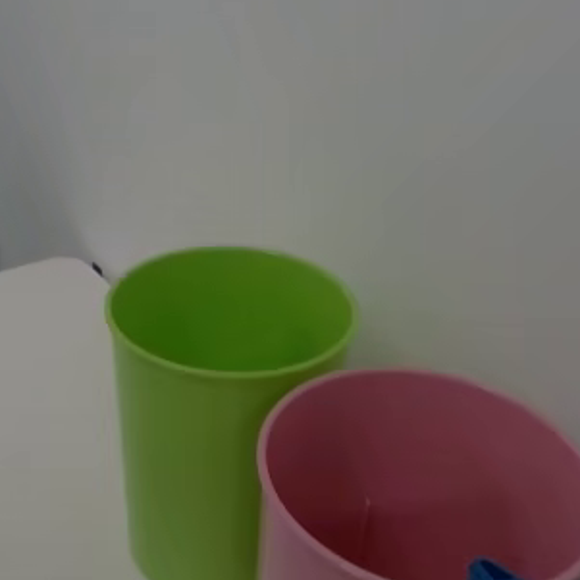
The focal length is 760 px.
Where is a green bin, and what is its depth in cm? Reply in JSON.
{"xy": [228, 417], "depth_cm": 44.9}
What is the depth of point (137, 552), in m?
0.586
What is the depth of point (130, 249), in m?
0.912
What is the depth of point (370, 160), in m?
0.538
